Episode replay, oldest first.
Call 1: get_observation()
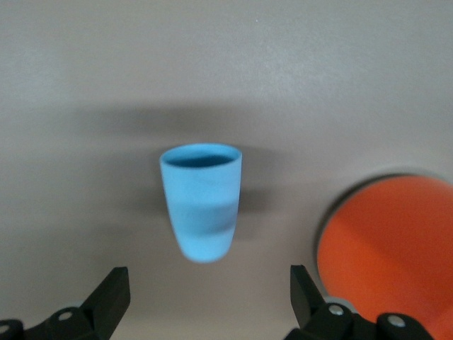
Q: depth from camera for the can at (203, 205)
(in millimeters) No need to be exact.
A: 252
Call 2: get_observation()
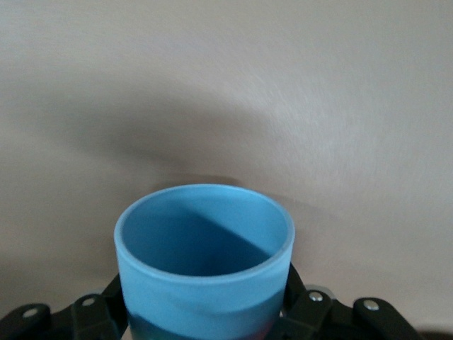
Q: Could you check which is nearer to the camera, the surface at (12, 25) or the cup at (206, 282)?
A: cup at (206, 282)
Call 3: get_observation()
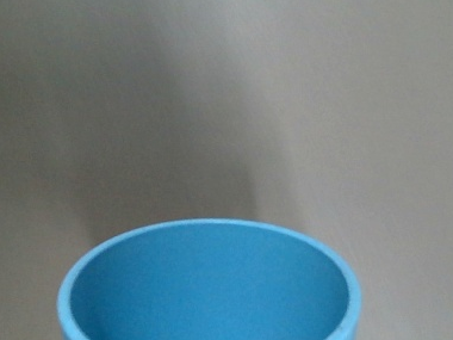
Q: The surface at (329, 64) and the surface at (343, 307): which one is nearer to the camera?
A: surface at (343, 307)
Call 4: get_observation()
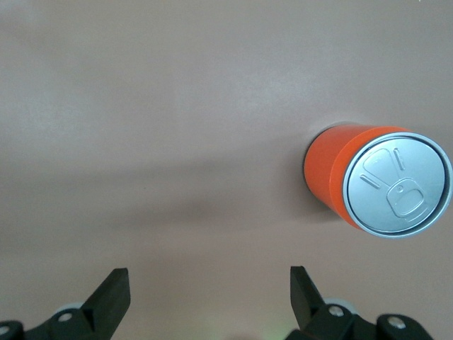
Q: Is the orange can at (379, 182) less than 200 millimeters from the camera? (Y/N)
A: N.
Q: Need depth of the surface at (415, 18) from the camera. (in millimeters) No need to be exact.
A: 542
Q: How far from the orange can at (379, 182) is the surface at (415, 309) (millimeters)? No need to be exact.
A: 475
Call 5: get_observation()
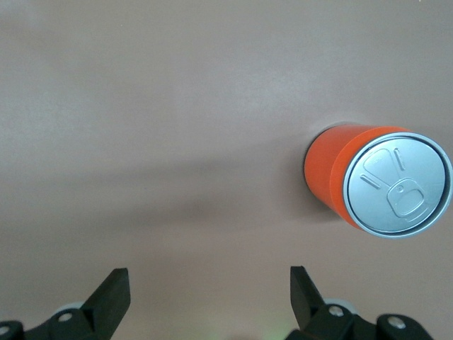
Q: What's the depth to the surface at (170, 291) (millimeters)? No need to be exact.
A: 676
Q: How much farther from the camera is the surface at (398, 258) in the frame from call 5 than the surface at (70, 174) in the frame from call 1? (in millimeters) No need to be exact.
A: 346
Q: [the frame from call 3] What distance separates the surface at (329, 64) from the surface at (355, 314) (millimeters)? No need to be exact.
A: 136
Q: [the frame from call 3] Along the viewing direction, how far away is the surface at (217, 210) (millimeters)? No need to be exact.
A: 214
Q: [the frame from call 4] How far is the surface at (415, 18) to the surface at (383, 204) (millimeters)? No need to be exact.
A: 403
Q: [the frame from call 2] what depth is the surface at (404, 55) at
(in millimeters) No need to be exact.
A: 152
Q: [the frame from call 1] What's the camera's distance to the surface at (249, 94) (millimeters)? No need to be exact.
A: 268
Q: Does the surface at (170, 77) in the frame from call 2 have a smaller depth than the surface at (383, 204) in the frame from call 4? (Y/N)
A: Y.
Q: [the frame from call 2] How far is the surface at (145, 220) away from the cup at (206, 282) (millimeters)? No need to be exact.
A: 55
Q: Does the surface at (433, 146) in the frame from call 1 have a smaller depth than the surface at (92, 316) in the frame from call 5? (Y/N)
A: N.
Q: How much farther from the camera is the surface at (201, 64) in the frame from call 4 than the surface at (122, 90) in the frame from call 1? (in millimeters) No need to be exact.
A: 300
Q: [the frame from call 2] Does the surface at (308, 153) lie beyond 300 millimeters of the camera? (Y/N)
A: N.
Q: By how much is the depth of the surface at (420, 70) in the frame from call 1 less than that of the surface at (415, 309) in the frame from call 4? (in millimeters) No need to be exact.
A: 410
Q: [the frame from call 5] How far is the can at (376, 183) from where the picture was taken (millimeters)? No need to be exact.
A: 411
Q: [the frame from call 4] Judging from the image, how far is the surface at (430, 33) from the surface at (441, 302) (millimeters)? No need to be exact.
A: 616
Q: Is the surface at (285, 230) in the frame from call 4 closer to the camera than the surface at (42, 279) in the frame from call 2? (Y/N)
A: N.
